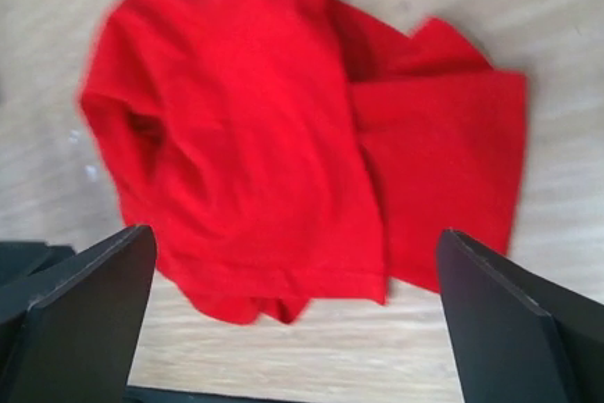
Need depth of the red cloth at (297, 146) from the camera. (in centimetres)
32.9
